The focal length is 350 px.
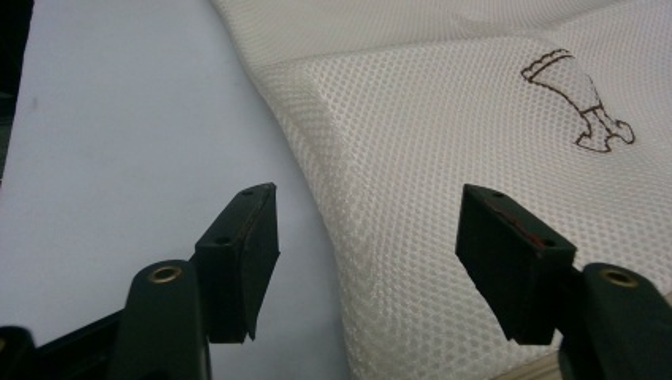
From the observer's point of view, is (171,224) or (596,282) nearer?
(596,282)

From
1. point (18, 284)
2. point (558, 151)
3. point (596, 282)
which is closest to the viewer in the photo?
point (596, 282)

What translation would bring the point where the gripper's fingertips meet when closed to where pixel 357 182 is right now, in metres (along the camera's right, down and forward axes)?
(0.001, -0.011, 0.055)

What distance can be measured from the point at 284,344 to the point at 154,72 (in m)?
0.189

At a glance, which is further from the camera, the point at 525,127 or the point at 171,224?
the point at 525,127

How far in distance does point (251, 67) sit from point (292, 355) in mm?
174

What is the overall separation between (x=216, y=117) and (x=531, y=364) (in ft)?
0.613

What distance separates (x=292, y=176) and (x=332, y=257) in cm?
4.8

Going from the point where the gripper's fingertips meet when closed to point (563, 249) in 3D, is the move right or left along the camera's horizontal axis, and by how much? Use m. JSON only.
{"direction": "right", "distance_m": 0.037}

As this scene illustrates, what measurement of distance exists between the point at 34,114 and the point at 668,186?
0.352 m

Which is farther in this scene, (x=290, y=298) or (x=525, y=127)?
(x=525, y=127)

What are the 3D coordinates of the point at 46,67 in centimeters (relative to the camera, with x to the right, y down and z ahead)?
(-18.5, -7.9, 21.8)

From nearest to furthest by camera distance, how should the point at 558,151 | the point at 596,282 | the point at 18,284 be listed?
the point at 596,282, the point at 18,284, the point at 558,151

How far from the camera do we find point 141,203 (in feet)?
0.534

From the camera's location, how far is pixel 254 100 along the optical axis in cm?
20.9

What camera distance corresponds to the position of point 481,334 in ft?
0.372

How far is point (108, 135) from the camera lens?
18.6 cm

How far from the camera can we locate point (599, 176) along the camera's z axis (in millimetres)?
187

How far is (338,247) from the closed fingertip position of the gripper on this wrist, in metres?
0.042

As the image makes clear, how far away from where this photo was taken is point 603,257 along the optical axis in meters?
0.158

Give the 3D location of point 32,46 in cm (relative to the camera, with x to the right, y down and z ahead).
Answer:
(-20.6, -9.8, 23.2)

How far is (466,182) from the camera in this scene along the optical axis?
18.3 cm

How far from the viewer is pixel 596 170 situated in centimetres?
18.9

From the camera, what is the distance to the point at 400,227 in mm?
163

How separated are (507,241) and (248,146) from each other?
144 mm

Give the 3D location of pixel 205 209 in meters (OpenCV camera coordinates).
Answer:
(-0.062, 0.009, 0.163)

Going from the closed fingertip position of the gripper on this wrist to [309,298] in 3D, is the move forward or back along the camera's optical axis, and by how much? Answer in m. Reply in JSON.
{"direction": "forward", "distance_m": 0.029}
